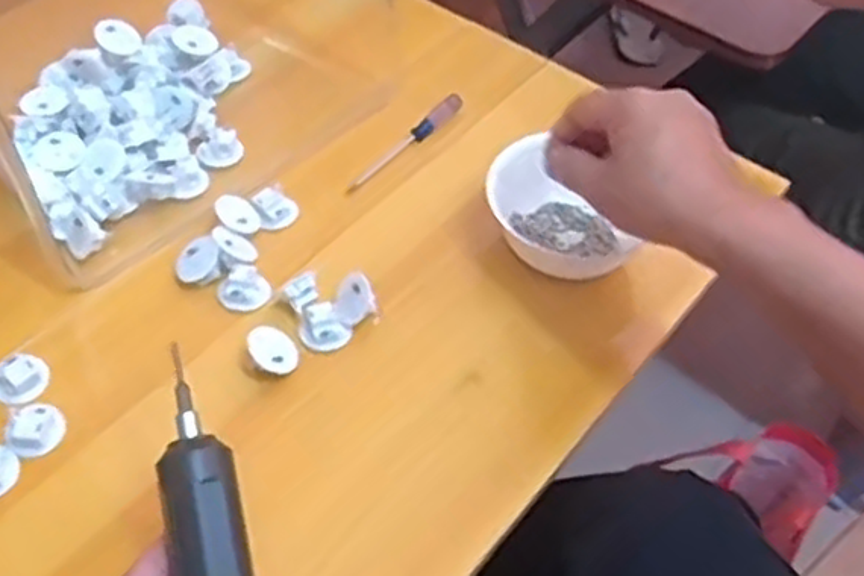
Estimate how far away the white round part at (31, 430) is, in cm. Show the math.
Edge pixels: (4, 430), (66, 430)
True span ≈ 3.6 cm
Apparent span = 66 - 4 = 62 px
Focal length ≈ 940 px
Depth = focal length · true span / apparent span = 940 · 3.6 / 62 = 54.6 cm
